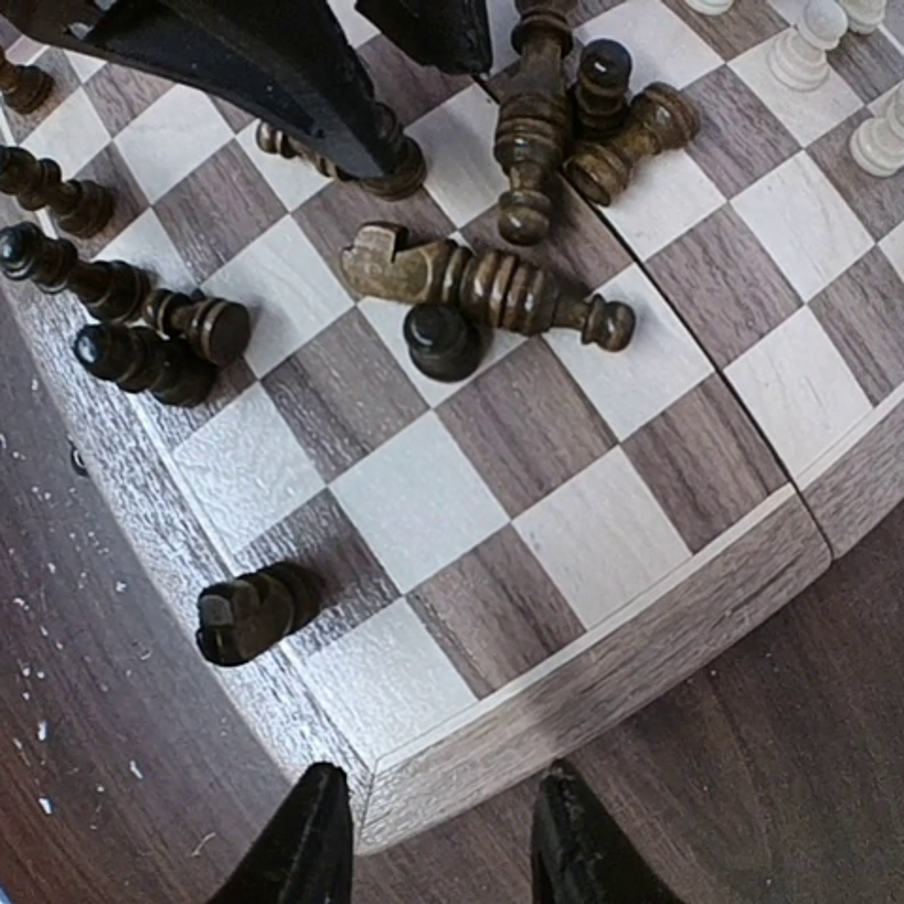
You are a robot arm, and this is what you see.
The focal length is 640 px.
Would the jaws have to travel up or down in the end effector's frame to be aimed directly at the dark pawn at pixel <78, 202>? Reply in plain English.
In the gripper's own frame, the vertical direction toward the dark pawn at pixel <78, 202> is up.
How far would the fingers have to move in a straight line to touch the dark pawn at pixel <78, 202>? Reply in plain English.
Something like 164 mm.
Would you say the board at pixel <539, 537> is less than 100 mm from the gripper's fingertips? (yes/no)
Yes.
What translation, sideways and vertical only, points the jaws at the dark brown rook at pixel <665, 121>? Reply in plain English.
51 mm right and 104 mm up, then it's aligned.
